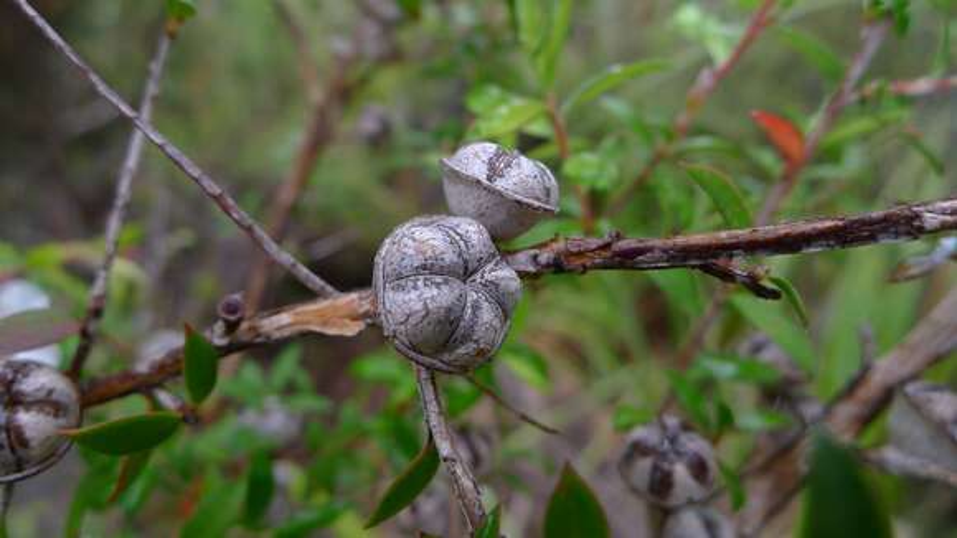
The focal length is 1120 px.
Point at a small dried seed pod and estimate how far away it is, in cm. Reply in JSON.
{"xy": [444, 292], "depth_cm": 6.6}
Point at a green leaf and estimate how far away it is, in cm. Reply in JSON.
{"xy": [127, 433], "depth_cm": 7.6}
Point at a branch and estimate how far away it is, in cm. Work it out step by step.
Location: (733, 241)
Edges: (512, 264), (954, 218)
Size in the image = √((954 - 512)² + (264 - 218)²) = 444 px
Real size ≈ 2.7 cm
Depth = focal length · real size / size in the image = 1120 · 2.7 / 444 = 6.8 cm
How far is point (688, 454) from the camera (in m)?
0.091
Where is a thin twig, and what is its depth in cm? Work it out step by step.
Location: (119, 210)
Edges: (76, 375), (165, 32)
Size in the image = √((165 - 76)² + (375 - 32)²) = 354 px
Real size ≈ 2.8 cm
Depth = focal length · real size / size in the image = 1120 · 2.8 / 354 = 8.9 cm
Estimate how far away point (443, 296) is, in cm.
6.6
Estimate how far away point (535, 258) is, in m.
0.073
